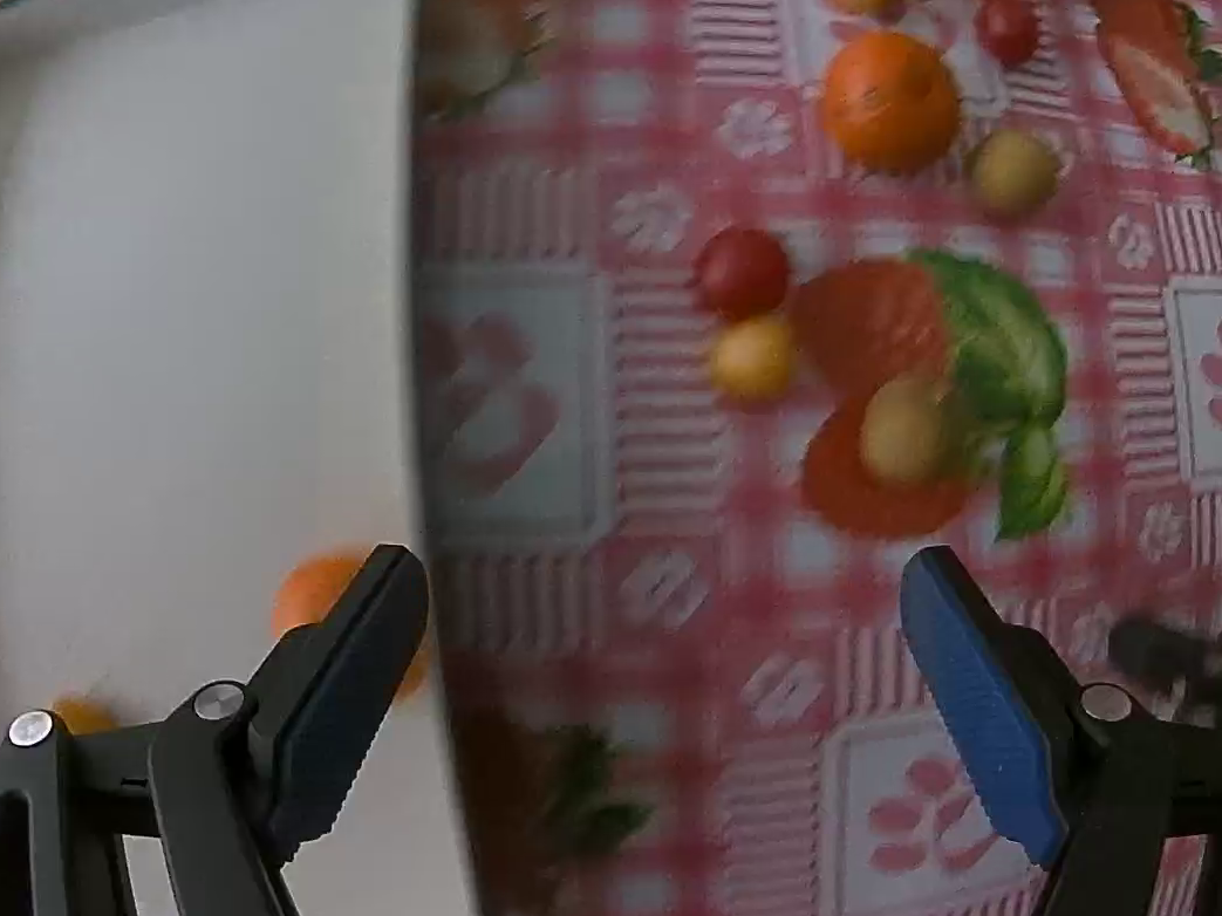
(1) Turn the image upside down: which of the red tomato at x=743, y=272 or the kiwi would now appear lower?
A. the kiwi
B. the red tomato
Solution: B
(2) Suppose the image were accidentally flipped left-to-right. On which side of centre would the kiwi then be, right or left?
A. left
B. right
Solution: A
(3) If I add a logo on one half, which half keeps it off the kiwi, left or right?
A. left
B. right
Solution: A
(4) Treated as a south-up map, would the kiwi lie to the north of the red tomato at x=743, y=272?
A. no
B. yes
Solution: B
